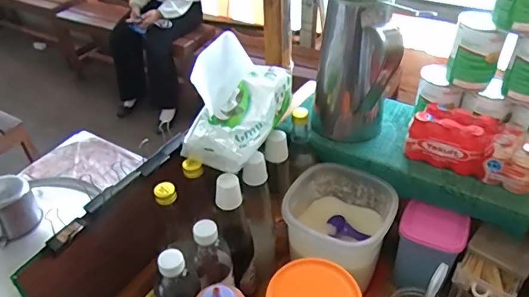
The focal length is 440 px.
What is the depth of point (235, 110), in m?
0.591
